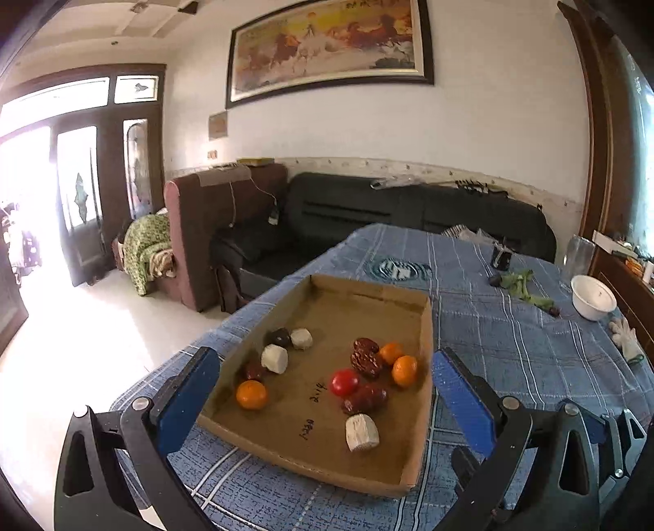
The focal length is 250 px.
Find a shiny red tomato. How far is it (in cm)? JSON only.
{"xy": [343, 382], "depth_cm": 23.9}
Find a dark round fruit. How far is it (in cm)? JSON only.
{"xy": [279, 337], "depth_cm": 31.2}
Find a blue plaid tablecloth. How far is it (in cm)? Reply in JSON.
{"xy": [511, 347], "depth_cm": 30.5}
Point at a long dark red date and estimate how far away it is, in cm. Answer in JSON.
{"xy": [366, 399], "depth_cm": 22.0}
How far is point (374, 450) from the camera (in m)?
0.19
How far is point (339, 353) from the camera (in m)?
0.31
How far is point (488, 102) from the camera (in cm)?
109.3
